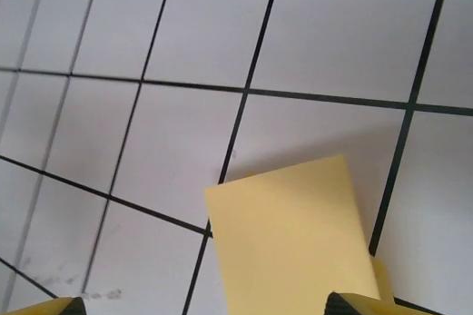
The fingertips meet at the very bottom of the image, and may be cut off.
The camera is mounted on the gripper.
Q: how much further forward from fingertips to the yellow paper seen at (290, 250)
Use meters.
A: roughly 0.087 meters
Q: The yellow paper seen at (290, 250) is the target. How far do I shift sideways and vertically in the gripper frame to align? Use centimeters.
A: right by 4.7 centimeters; down by 4.5 centimeters
